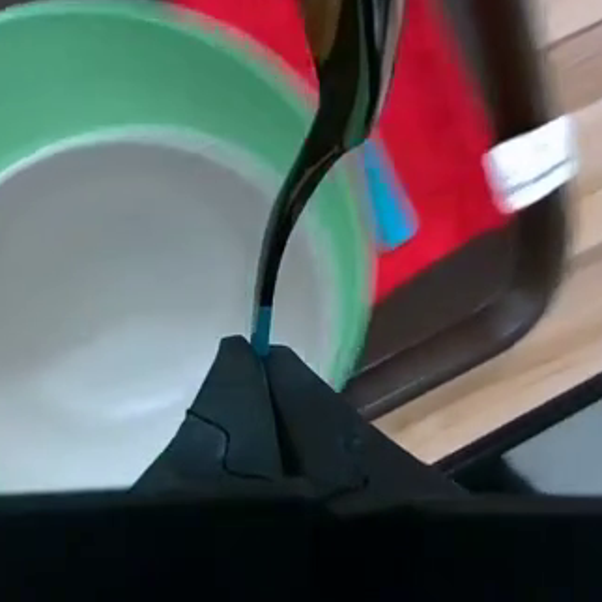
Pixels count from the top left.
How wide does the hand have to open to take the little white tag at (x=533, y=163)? ~35 millimeters.
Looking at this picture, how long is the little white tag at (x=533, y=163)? ~52 millimeters.
